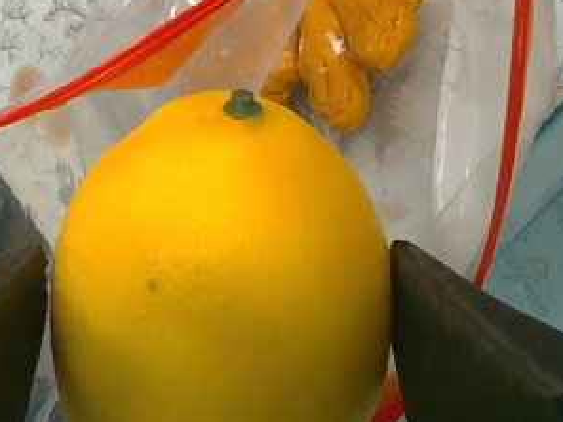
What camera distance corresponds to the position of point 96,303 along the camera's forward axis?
4.82 inches

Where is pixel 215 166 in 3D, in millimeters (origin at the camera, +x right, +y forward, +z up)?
(-11, 124, 8)

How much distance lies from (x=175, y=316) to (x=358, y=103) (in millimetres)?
187

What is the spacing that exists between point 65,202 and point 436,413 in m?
0.345

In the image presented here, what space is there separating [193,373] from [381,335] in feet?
0.118

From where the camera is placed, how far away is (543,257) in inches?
10.40

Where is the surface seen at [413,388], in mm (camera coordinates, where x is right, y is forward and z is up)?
(23, 136, -31)

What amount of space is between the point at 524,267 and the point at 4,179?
333 millimetres

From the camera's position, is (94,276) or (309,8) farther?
(309,8)

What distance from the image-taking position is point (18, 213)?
46.1 centimetres

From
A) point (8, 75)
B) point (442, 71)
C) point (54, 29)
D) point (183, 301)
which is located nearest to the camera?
point (183, 301)

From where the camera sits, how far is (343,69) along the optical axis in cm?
28.5

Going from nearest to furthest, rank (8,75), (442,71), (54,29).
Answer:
(442,71) → (54,29) → (8,75)

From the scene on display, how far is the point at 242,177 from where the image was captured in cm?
12.4

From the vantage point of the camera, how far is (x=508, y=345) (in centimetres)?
9.7

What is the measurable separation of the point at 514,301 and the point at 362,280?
157 millimetres

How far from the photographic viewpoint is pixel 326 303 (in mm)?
123

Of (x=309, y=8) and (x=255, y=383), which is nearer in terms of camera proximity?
(x=255, y=383)

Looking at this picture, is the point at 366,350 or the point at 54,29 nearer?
the point at 366,350

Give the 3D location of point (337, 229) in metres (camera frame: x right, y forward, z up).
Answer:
(0.009, 0.128, -0.003)

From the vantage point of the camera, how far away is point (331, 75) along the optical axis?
0.936ft

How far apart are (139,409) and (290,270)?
0.033 meters

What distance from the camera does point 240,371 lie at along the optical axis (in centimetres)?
11.9
